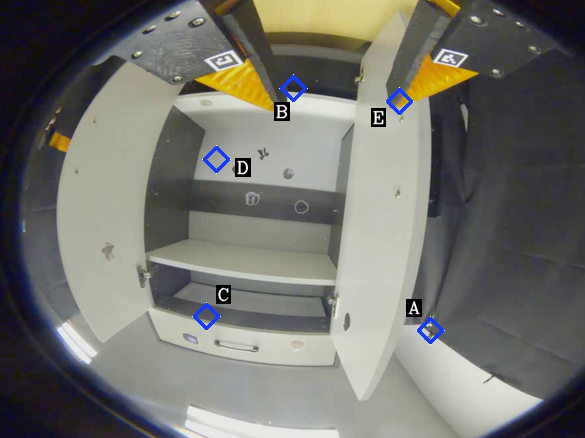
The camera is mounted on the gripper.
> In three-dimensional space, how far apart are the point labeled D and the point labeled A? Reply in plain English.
The segment joining the point labeled D and the point labeled A has a length of 1.690 m.
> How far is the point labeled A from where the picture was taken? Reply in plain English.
In this image, the depth of the point labeled A is roughly 1.044 m.
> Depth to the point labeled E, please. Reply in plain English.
In this image, the depth of the point labeled E is roughly 0.121 m.
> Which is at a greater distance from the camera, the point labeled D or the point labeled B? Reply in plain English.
Of the point labeled D and the point labeled B, the camera is farther from the point labeled D.
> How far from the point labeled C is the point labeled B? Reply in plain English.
From the point labeled B to the point labeled C it is 0.748 m.
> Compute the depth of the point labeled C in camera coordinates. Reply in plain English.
Seen from the camera, the point labeled C lies at a depth of 0.509 m.
